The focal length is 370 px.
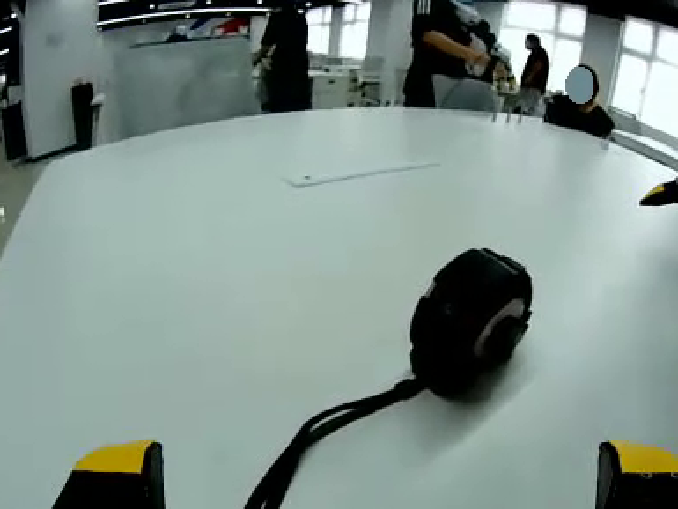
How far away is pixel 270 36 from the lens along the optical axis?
2475 mm

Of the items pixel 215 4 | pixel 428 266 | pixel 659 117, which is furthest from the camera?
pixel 215 4

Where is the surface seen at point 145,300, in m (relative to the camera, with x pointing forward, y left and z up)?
(0.303, 0.176, -0.038)

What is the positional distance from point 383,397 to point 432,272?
16.6 cm

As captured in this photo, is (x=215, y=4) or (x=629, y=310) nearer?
(x=629, y=310)

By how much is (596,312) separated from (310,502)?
31.2 cm

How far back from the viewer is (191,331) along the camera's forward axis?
272mm

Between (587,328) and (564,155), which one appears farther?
(564,155)

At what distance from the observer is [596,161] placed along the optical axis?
98.3 cm

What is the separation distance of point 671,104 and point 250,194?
5.521 m

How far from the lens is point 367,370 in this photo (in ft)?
0.806

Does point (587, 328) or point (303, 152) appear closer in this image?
point (587, 328)

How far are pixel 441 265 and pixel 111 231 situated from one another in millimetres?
401

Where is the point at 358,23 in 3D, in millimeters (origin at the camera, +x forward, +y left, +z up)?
(5597, -190, 4015)

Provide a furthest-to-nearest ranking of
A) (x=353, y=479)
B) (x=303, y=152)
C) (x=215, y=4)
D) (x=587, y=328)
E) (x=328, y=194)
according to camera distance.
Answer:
(x=215, y=4), (x=303, y=152), (x=328, y=194), (x=587, y=328), (x=353, y=479)

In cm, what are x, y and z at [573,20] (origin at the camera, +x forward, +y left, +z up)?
(392.1, -328.1, 361.6)

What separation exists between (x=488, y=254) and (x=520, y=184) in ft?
1.638

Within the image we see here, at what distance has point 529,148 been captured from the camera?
940 millimetres

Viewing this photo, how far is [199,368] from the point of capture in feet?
0.786

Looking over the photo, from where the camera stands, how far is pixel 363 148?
0.745m

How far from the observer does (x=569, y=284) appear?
34.3 centimetres

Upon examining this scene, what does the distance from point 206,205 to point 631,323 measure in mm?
524

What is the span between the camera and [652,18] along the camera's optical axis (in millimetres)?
2917
